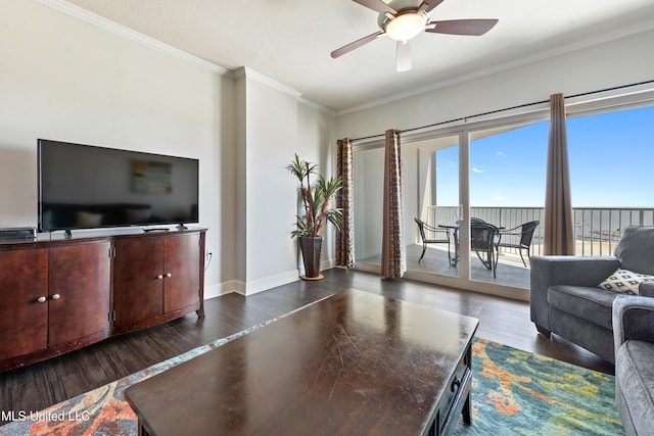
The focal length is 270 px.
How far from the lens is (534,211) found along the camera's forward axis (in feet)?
10.9

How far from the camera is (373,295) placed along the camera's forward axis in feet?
6.54

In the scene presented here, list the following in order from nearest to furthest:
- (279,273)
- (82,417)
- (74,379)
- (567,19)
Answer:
1. (82,417)
2. (74,379)
3. (567,19)
4. (279,273)

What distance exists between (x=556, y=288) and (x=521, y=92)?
7.56 feet

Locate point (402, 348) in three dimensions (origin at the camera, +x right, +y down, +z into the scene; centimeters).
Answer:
(33, 58, 122)

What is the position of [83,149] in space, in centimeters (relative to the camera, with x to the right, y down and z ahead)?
(-189, -53, 212)

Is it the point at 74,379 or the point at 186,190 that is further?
the point at 186,190

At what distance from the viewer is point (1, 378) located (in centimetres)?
171

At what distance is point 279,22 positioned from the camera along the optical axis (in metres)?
2.53

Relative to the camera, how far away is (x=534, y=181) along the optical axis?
327 centimetres

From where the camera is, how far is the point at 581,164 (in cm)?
300

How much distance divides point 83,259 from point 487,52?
4.24 m

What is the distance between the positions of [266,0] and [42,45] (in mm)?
1839

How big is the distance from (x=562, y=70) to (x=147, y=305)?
186 inches

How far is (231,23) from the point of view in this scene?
2535mm

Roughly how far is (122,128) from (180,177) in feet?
2.27

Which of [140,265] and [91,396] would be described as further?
[140,265]

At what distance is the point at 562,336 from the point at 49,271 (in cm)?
369

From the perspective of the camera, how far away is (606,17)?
2453 mm

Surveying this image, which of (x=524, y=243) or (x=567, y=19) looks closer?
(x=567, y=19)

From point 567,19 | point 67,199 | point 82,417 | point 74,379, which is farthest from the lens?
point 567,19

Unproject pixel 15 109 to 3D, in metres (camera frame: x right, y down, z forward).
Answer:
(-2.39, -0.83, 2.09)

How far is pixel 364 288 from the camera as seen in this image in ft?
12.1
